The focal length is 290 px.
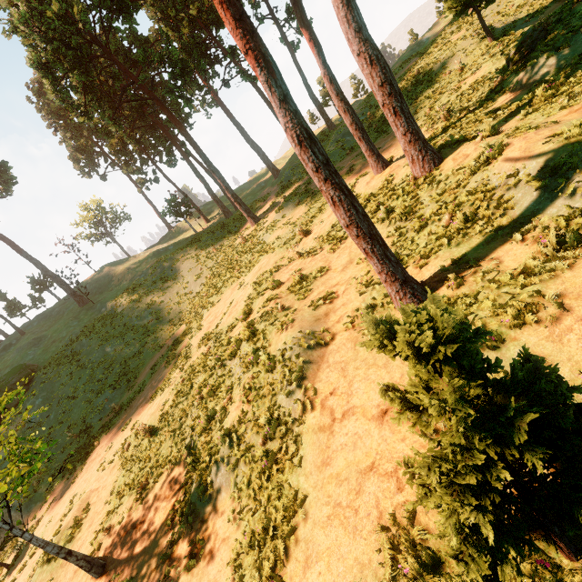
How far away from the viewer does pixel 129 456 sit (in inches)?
547

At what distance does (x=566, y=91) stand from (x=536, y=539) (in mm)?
12349

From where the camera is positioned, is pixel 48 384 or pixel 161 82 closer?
pixel 48 384

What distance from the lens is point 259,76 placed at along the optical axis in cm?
554

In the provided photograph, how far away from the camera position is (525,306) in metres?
5.17

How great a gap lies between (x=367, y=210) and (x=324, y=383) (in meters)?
8.80

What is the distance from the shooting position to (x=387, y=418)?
18.6 feet

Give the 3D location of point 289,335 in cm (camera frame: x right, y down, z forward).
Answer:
(-4, 143, 945)

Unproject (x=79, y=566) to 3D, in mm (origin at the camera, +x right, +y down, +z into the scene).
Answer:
(-6829, 8884, 9398)

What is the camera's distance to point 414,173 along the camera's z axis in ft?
37.3

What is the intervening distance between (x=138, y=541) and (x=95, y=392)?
18.4m

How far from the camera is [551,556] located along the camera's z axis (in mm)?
3238

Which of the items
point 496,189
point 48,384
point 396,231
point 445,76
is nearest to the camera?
point 496,189

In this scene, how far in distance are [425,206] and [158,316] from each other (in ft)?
83.4

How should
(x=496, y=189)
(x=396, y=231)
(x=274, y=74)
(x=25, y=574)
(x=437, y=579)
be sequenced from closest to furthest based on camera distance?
(x=437, y=579), (x=274, y=74), (x=496, y=189), (x=396, y=231), (x=25, y=574)

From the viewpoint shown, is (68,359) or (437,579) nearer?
(437,579)

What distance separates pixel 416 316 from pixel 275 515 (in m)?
5.94

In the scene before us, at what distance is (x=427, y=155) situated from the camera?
10.8 m

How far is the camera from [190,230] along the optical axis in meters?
47.9

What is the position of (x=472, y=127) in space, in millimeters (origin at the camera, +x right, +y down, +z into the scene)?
(7584, -6823, 12164)

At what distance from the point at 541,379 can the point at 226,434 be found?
8375mm

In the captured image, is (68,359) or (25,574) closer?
(25,574)

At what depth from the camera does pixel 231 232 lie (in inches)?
1261
